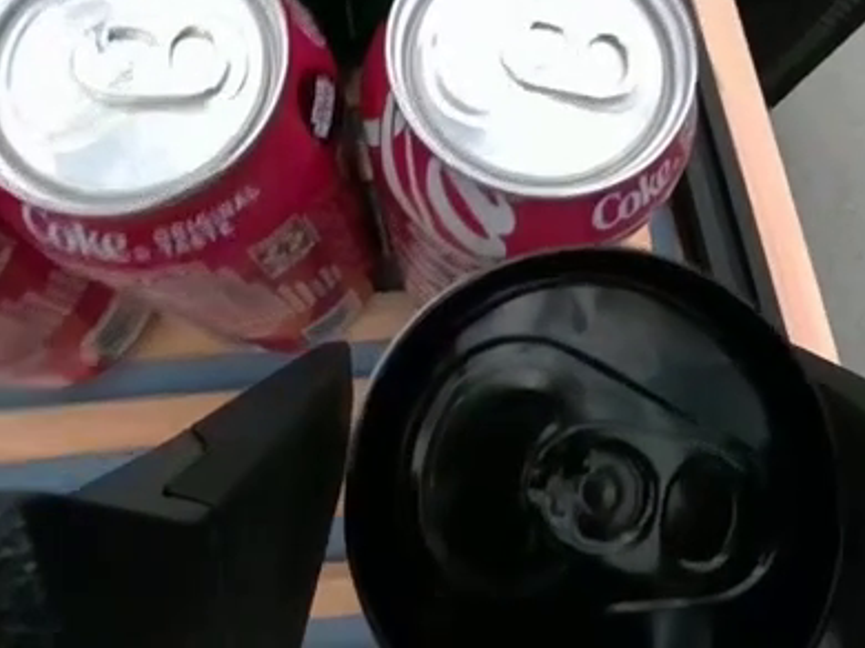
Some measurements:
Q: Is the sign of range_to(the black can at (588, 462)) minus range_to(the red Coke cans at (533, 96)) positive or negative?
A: Negative
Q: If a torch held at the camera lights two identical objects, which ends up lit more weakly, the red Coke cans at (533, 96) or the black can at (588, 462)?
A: The red Coke cans
